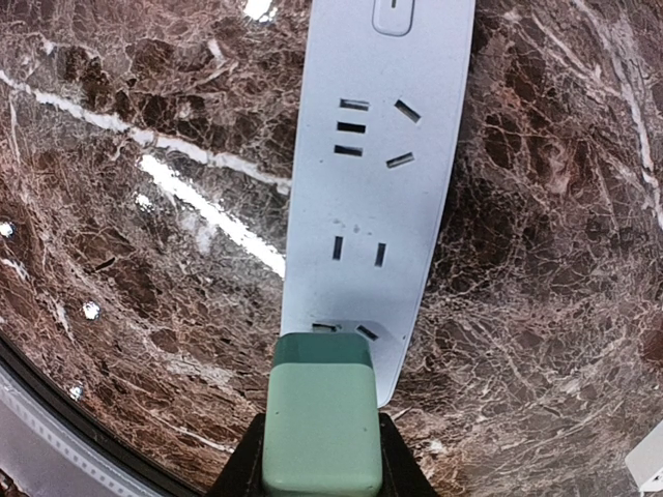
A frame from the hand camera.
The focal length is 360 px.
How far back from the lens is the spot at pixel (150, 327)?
16 centimetres.

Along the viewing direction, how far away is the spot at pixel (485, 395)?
15 centimetres.

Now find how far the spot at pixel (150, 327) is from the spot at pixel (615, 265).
22 centimetres.

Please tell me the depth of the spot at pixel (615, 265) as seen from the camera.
12 centimetres.

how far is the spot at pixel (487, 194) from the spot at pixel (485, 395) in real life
10 centimetres.

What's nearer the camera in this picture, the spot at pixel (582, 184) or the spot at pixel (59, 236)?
The spot at pixel (582, 184).

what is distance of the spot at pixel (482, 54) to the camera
10 centimetres.

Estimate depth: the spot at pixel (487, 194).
12 centimetres.

